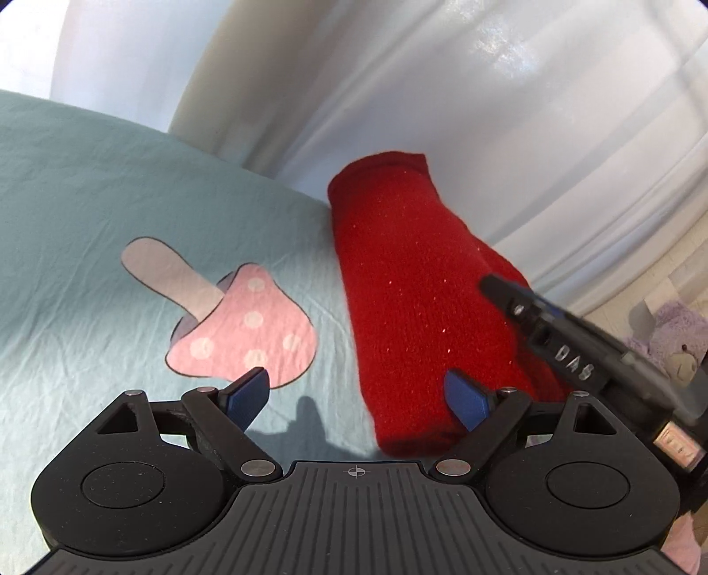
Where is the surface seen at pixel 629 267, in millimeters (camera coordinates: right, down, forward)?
(659, -64, 585)

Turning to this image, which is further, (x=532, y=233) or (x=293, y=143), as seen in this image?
(x=532, y=233)

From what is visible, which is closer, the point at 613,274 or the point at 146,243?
the point at 146,243

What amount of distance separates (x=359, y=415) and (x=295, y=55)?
1.069 ft

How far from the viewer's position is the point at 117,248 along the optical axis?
0.186 metres

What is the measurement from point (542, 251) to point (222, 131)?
0.543 meters

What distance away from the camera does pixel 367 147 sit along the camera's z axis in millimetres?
369

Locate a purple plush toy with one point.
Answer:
(677, 340)

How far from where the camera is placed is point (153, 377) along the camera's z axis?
0.161 m

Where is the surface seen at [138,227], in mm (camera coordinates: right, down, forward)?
(-163, -50, 206)

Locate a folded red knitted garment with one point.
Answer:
(411,288)

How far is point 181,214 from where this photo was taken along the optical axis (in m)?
0.237

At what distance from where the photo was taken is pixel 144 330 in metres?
0.172

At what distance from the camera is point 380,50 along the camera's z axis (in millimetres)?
268

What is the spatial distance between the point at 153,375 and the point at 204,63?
28.1 cm

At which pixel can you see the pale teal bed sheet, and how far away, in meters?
(89, 199), 0.187 meters

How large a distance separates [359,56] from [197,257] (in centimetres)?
25.1

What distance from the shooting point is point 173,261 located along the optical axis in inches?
8.29

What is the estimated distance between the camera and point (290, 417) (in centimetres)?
19.7

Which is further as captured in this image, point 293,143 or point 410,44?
point 293,143
